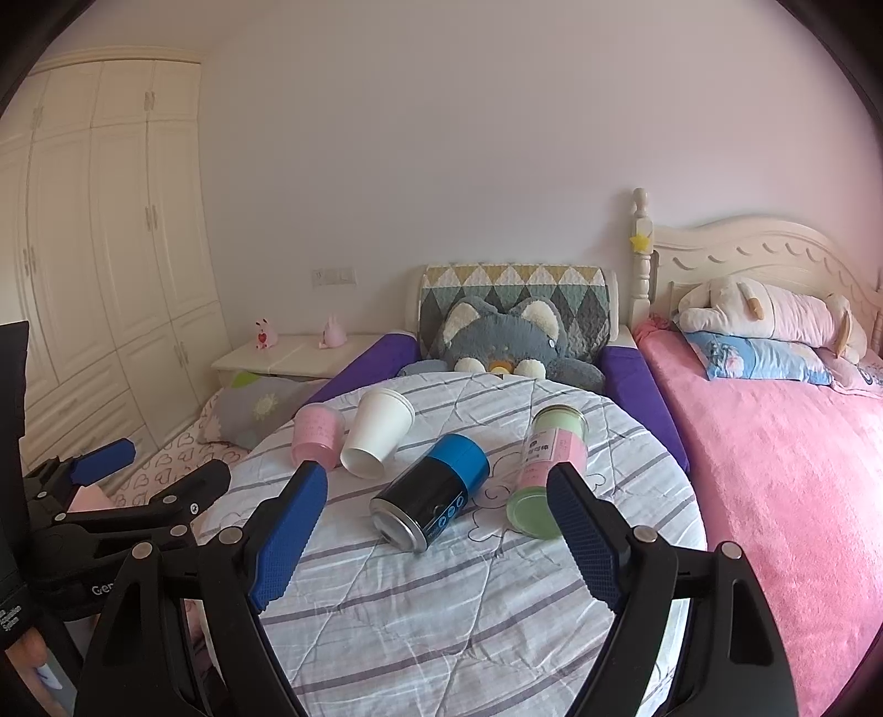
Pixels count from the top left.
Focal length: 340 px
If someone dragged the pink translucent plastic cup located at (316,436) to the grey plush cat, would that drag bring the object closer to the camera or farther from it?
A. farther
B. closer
A
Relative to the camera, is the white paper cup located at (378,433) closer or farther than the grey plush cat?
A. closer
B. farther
A
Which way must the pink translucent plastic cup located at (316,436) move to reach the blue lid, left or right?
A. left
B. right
B
